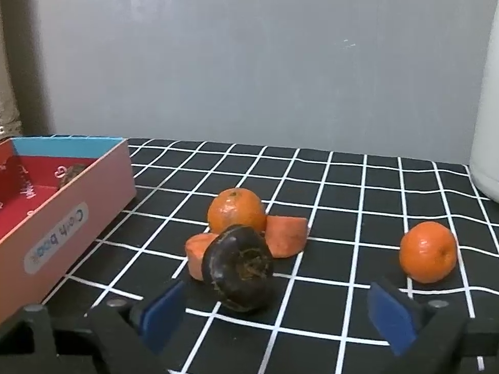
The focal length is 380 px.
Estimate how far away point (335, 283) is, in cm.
24.0
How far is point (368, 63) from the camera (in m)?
0.409
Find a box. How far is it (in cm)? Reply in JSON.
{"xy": [37, 225], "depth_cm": 20.7}
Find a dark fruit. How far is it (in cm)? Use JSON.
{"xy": [236, 264], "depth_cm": 21.2}
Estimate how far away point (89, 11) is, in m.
0.467
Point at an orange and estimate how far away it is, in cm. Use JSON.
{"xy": [427, 246], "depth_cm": 22.0}
